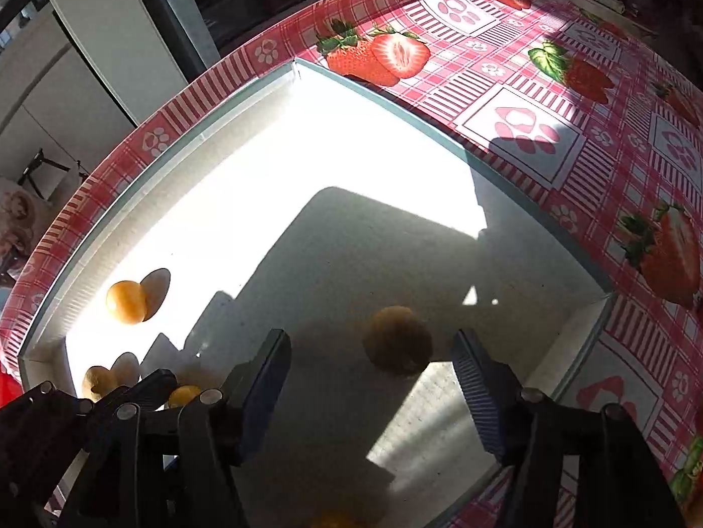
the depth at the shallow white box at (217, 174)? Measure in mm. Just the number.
162
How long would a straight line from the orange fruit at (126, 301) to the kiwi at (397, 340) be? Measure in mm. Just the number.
134
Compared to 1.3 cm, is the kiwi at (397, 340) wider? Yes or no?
Yes
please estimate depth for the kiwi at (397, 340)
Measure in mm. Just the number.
121
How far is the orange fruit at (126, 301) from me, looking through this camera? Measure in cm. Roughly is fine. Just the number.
12
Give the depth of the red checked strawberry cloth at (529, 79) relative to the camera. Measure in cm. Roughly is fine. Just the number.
19
